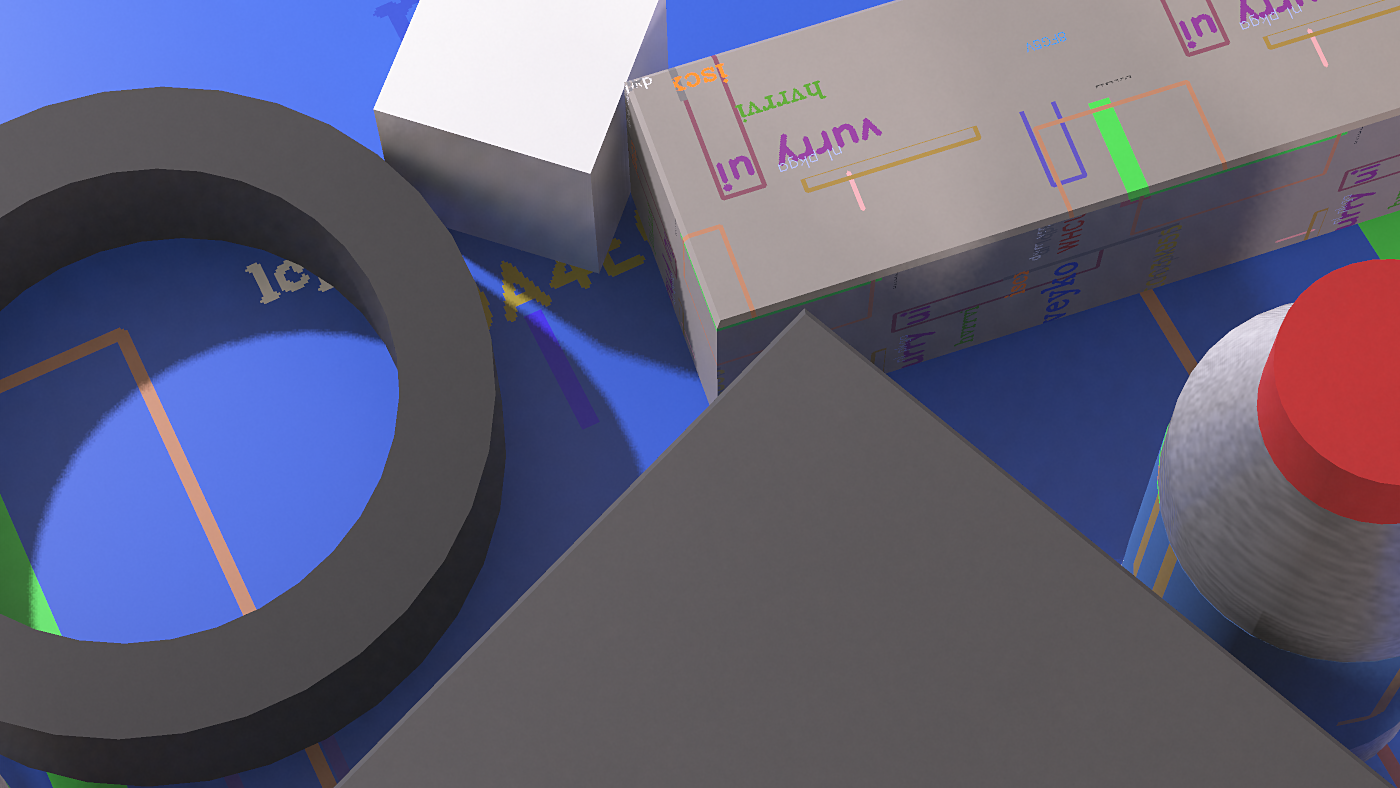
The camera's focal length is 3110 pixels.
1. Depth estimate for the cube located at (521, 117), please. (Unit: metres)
Around 0.464 metres
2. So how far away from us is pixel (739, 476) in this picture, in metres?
Around 0.384 metres
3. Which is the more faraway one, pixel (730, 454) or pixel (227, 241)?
Pixel (227, 241)
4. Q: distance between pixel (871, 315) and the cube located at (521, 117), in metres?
Around 0.060 metres
